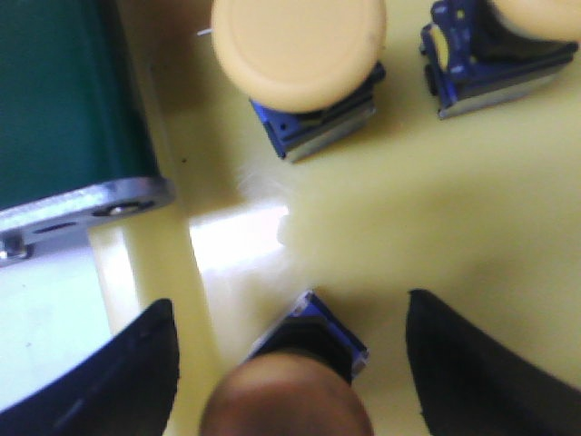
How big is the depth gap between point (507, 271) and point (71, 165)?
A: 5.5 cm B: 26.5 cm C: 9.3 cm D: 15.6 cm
A: 5.5 cm
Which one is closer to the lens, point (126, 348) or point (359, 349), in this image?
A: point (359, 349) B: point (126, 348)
B: point (126, 348)
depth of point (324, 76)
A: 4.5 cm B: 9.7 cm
B: 9.7 cm
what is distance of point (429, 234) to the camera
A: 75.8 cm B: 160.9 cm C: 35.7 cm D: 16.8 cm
D: 16.8 cm
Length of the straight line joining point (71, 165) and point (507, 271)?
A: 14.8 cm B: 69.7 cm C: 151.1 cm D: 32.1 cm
A: 14.8 cm
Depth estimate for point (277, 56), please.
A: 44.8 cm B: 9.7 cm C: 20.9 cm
B: 9.7 cm
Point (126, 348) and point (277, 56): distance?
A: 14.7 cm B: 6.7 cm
B: 6.7 cm
